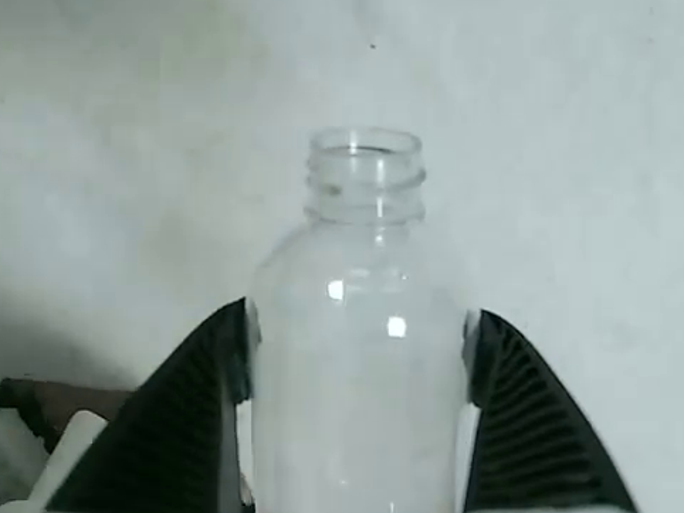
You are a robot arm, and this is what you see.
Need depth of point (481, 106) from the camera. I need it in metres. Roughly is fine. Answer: 0.21 m, roughly.
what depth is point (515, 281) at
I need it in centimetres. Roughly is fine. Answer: The camera is 24 cm from point (515, 281).
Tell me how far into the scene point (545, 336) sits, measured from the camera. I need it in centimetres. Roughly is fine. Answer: It's about 24 cm away.
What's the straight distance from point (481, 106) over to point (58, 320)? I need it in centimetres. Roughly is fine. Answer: Around 17 cm, point to point.
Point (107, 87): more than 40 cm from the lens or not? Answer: no
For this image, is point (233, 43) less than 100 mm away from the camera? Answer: no
